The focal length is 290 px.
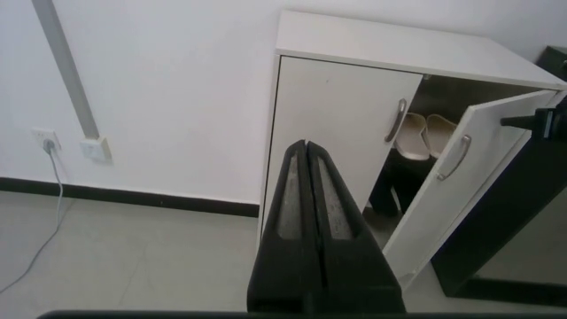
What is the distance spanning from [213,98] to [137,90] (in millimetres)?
198

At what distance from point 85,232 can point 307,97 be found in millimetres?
883

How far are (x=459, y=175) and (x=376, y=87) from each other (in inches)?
8.83

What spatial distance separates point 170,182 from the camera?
0.960 metres

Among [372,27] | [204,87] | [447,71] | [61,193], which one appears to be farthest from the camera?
[61,193]

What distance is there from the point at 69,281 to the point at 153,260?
22.3cm

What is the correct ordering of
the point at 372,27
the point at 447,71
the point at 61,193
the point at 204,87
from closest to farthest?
the point at 447,71 < the point at 372,27 < the point at 204,87 < the point at 61,193

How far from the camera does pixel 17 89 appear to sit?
0.766m

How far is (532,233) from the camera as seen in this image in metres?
0.687

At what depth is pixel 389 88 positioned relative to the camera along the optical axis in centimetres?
45.7

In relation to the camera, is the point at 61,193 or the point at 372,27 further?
the point at 61,193

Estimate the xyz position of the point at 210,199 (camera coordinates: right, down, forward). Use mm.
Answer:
(-245, 126, 997)

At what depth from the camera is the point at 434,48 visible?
52.1 cm

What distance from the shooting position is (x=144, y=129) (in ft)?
2.720

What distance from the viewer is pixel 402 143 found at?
591 millimetres

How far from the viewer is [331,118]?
19.29 inches

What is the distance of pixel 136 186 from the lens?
972 mm

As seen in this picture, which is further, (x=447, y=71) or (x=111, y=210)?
(x=111, y=210)

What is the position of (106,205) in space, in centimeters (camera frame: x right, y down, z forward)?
(-61.2, 14.8, 101.3)

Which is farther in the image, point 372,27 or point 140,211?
point 140,211

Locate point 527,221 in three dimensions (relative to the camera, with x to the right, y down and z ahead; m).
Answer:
(0.558, 0.132, 0.651)

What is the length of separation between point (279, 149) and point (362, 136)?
15.0 cm

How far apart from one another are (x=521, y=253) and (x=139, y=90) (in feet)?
3.542
